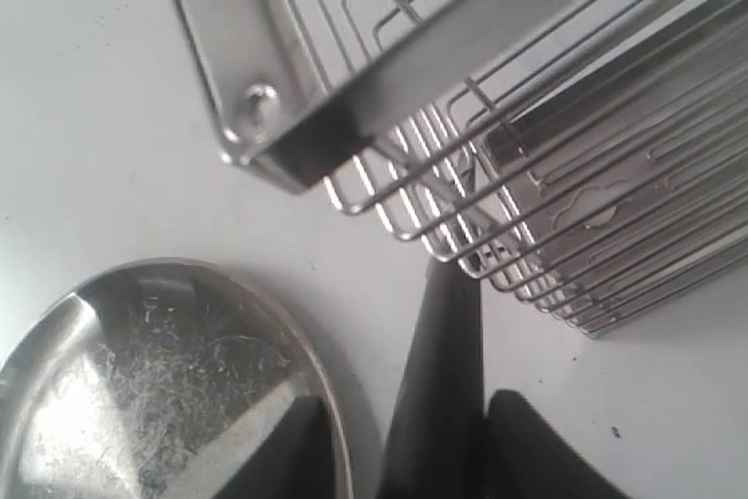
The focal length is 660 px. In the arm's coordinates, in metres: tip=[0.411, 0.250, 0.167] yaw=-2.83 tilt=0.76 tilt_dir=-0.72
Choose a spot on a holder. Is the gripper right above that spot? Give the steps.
Holder: pixel (420, 74)
Spot straight below the gripper: (564, 479)
Error right in the image ~ 0.023 m (as if seen from straight overhead; perspective puts the point's pixel left of the landing spot)
Error up in the image ~ 0.051 m
Image right, in the arm's axes = (cos(yaw), sin(yaw)) = (cos(-2.83), sin(-2.83)) = (-0.952, -0.307)
Image up, in the arm's axes = (-sin(yaw), cos(yaw)) = (0.307, -0.952)
Move = error right * image right + error up * image up = 0.023 * (-0.952, -0.307) + 0.051 * (0.307, -0.952) = (-0.006, -0.056) m
Goal = tip + move = (0.411, 0.250) + (-0.006, -0.056) = (0.405, 0.194) m
Length of the move = sqrt((-0.006)**2 + (-0.056)**2) = 0.056 m
Lined up (within 0.02 m)? 0.056 >= 0.02, so no
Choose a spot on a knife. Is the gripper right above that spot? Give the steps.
Knife: pixel (432, 443)
Spot straight below the gripper: (564, 479)
Error right in the image ~ 0.012 m (as if seen from straight overhead; perspective puts the point's pixel left of the landing spot)
Error up in the image ~ 0.004 m
Image right, in the arm's axes = (cos(yaw), sin(yaw)) = (cos(-2.83), sin(-2.83)) = (-0.952, -0.307)
Image up, in the arm's axes = (-sin(yaw), cos(yaw)) = (0.307, -0.952)
Move = error right * image right + error up * image up = 0.012 * (-0.952, -0.307) + 0.004 * (0.307, -0.952) = (-0.010, -0.007) m
Goal = tip + move = (0.411, 0.250) + (-0.010, -0.007) = (0.401, 0.243) m
Length of the move = sqrt((-0.010)**2 + (-0.007)**2) = 0.012 m
Lined up (within 0.02 m)? 0.012 < 0.02, so yes
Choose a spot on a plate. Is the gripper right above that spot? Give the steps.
Plate: pixel (59, 428)
Spot straight below the gripper: (564, 479)
Error right in the image ~ -0.283 m
Error up in the image ~ 0.026 m
Image right, in the arm's axes = (cos(yaw), sin(yaw)) = (cos(-2.83), sin(-2.83)) = (-0.952, -0.307)
Image up, in the arm's axes = (-sin(yaw), cos(yaw)) = (0.307, -0.952)
Move = error right * image right + error up * image up = -0.283 * (-0.952, -0.307) + 0.026 * (0.307, -0.952) = (0.277, 0.062) m
Goal = tip + move = (0.411, 0.250) + (0.277, 0.062) = (0.688, 0.312) m
Length of the move = sqrt(0.277**2 + 0.062**2) = 0.284 m
Lined up (within 0.02 m)? 0.284 >= 0.02, so no
